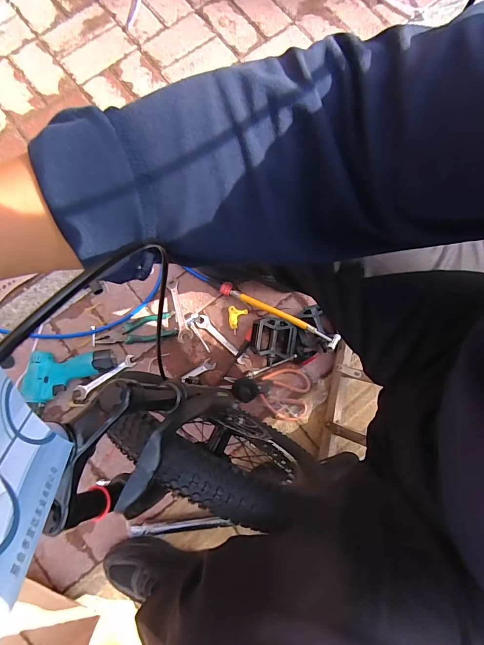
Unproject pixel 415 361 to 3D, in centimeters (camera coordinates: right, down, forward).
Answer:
(19.9, 4.5, 41.0)

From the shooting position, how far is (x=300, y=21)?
0.962 metres

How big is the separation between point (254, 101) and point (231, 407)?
1.514ft

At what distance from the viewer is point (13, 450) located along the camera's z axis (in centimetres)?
23.9

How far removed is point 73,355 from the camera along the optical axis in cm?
81.1

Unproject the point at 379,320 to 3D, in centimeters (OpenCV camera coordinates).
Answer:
(16.3, -0.2, 42.2)

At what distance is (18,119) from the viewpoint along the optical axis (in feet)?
3.034

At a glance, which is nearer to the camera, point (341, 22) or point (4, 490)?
point (4, 490)

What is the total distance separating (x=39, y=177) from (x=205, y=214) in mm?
83

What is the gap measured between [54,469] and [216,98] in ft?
0.892

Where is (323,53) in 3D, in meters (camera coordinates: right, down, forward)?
(0.044, -0.144, 0.190)

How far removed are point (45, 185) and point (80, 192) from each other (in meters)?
0.015

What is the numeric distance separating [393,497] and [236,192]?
35.9 cm

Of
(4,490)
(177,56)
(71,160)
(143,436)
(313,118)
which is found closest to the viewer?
(71,160)

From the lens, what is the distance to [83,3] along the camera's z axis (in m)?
1.020

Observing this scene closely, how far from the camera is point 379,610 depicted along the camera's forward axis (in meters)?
0.310

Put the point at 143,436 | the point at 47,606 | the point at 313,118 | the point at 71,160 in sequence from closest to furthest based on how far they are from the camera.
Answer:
the point at 71,160, the point at 313,118, the point at 143,436, the point at 47,606

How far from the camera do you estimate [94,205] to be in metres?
0.169

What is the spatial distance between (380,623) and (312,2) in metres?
1.343

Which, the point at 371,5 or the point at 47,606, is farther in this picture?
the point at 371,5

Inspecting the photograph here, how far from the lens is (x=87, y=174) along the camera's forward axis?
16.7cm

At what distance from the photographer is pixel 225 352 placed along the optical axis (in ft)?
2.681

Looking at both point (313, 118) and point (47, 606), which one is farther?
point (47, 606)
